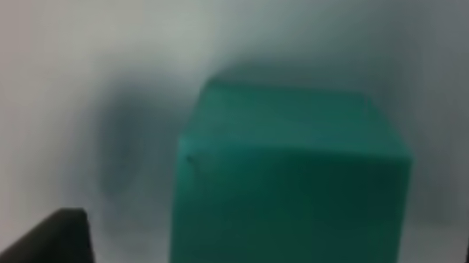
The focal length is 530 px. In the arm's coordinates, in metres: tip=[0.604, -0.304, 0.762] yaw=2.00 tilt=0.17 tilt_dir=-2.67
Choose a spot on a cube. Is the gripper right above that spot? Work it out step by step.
Cube: pixel (291, 190)
Where the gripper would land: (274, 232)
Gap right in the image ≈ 0.003 m
Gap up in the image ≈ 0.018 m
Image right, in the arm's axes = (cos(yaw), sin(yaw)) = (cos(2.00), sin(2.00)) = (-0.416, 0.909)
Image up, in the arm's axes = (-sin(yaw), cos(yaw)) = (-0.909, -0.416)
Move = gap right × image right + gap up × image up = 0.003 × (-0.416, 0.909) + 0.018 × (-0.909, -0.416) = (-0.018, -0.005) m
New position = tip + move = (0.604, -0.304) + (-0.018, -0.005) = (0.586, -0.309) m
Distance to move = √((-0.018)² + (-0.005)²) = 0.019 m
Lined up (within 0.02 m)? 0.019 < 0.02, so yes
